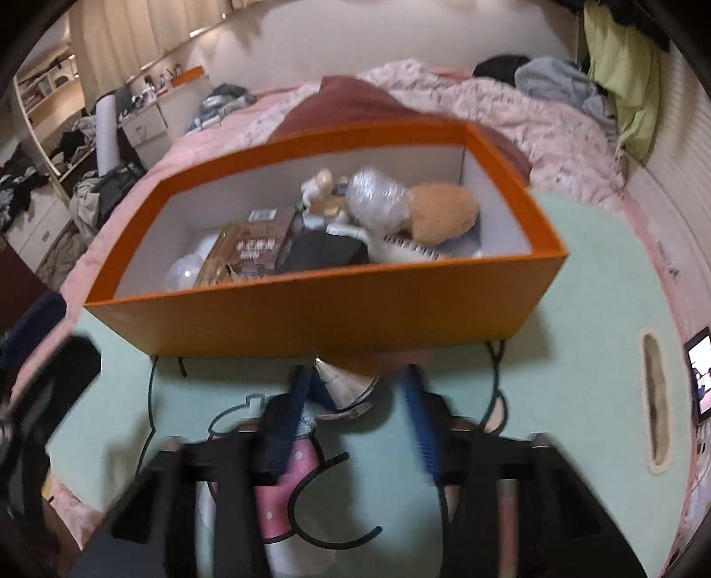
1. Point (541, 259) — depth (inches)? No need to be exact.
3 in
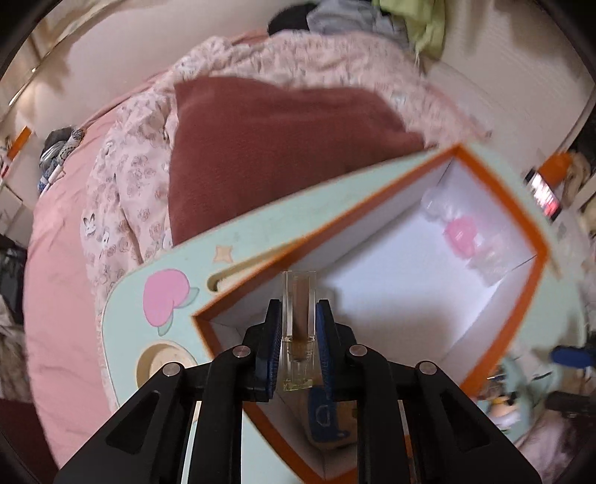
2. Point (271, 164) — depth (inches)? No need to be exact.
8 in
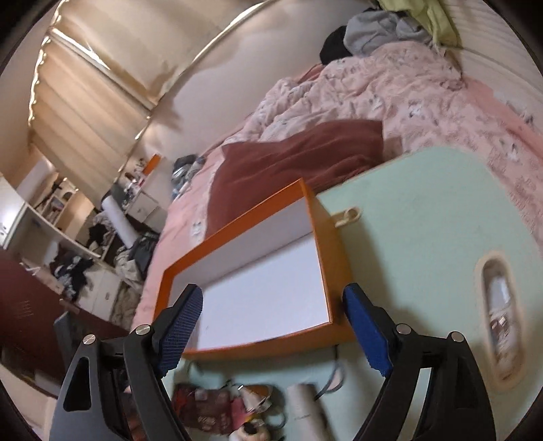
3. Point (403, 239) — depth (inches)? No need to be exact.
6 in
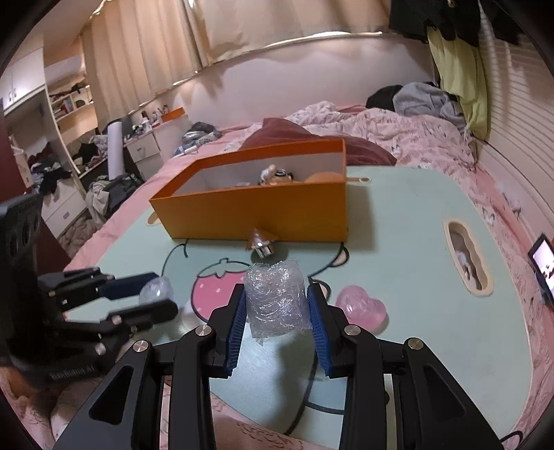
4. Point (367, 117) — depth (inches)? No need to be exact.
31 in
